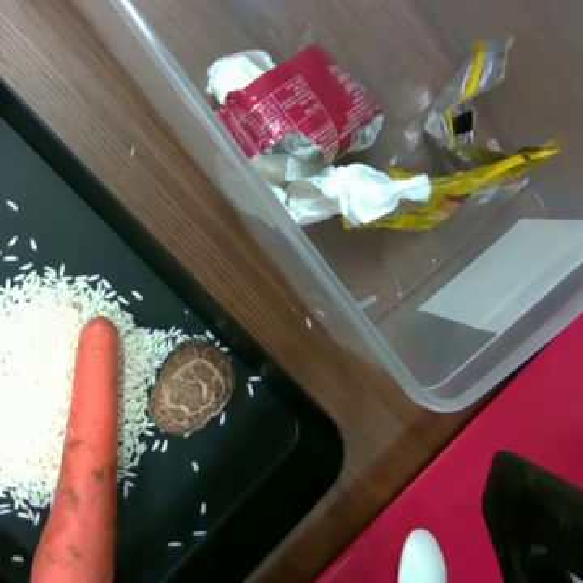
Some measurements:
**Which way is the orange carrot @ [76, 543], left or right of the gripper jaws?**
Left.

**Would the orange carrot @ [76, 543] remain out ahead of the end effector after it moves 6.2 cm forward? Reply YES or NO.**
YES.

